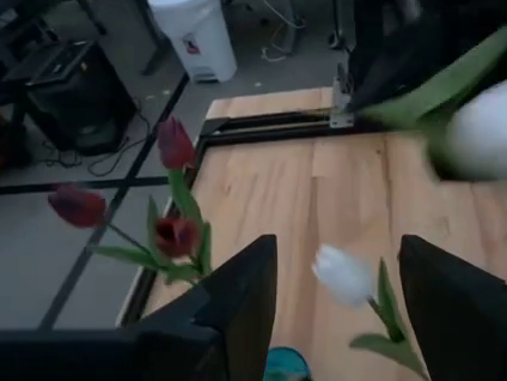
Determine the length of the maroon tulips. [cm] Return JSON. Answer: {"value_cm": 5}
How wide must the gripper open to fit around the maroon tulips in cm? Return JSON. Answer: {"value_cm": 3}
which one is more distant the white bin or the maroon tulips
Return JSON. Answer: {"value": "white bin"}
